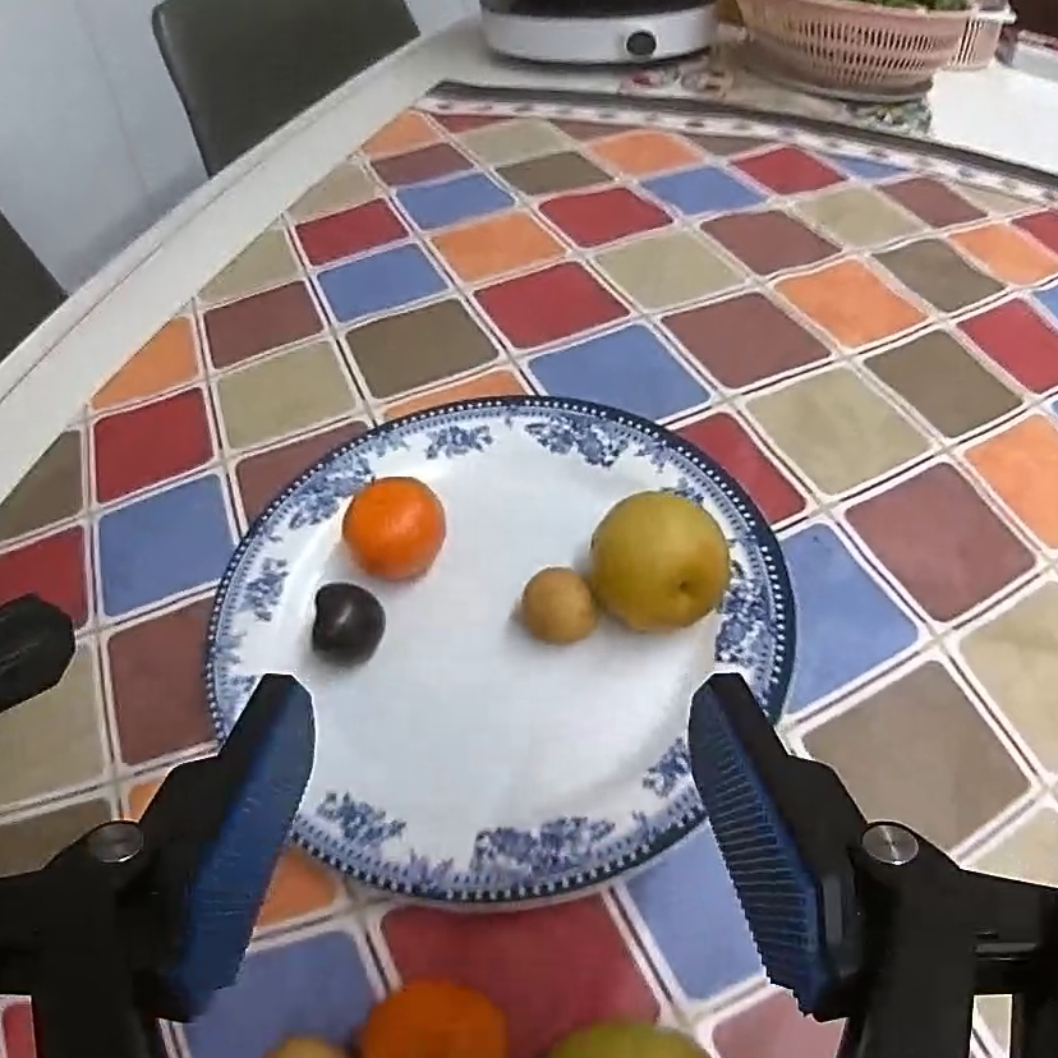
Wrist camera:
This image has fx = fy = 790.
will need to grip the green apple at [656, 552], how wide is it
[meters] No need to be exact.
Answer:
0.05 m.
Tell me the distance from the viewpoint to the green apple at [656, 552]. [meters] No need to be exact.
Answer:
0.26 m.
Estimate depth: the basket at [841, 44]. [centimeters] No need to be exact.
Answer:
55 cm.
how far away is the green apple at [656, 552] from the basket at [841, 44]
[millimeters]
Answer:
541 mm.
